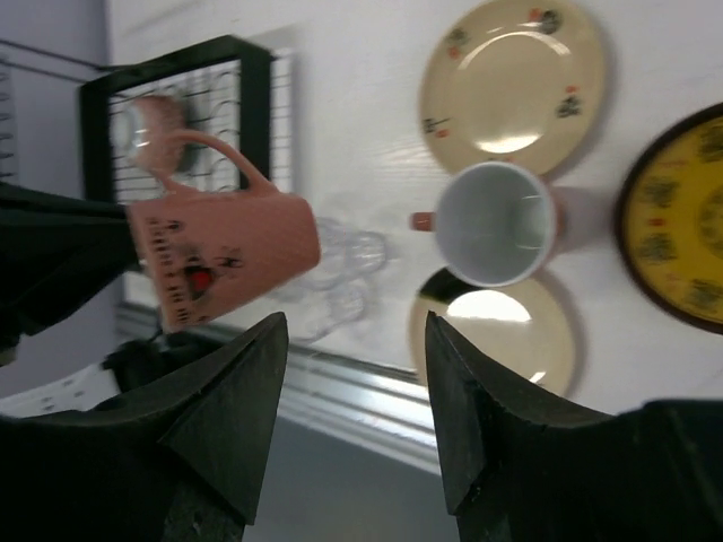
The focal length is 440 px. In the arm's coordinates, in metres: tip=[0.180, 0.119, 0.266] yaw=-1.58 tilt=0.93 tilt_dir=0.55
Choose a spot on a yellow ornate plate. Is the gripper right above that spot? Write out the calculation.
Yellow ornate plate: at (669, 213)
Spot straight below the gripper: (515, 271)
Error right in the picture ≈ 0.077 m
Error up in the picture ≈ 0.038 m
Picture right, in the arm's axes = (cos(yaw), sin(yaw)) = (cos(-1.58), sin(-1.58)) = (-0.009, -1.000)
Picture up, in the arm's axes = (-sin(yaw), cos(yaw)) = (1.000, -0.009)
Move = error right × picture right + error up × picture up = 0.077 × (-0.009, -1.000) + 0.038 × (1.000, -0.009) = (0.037, -0.077) m
Goal = tip + move = (0.180, 0.119) + (0.037, -0.077) = (0.217, 0.042) m
Length of the move = √(0.037² + (-0.077)²) = 0.085 m
Lined up (within 0.02 m)? 0.085 ≥ 0.02, so no
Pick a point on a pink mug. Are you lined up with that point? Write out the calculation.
Pink mug: at (217, 248)
Spot straight below the gripper: (515, 271)
Error right in the picture ≈ -0.098 m
Error up in the picture ≈ 0.019 m
Picture right, in the arm's axes = (cos(yaw), sin(yaw)) = (cos(-1.58), sin(-1.58)) = (-0.009, -1.000)
Picture up, in the arm's axes = (-sin(yaw), cos(yaw)) = (1.000, -0.009)
Move = error right × picture right + error up × picture up = -0.098 × (-0.009, -1.000) + 0.019 × (1.000, -0.009) = (0.020, 0.098) m
Goal = tip + move = (0.180, 0.119) + (0.020, 0.098) = (0.200, 0.217) m
Length of the move = √(0.020² + 0.098²) = 0.100 m
Lined up (within 0.02 m)? 0.100 ≥ 0.02, so no
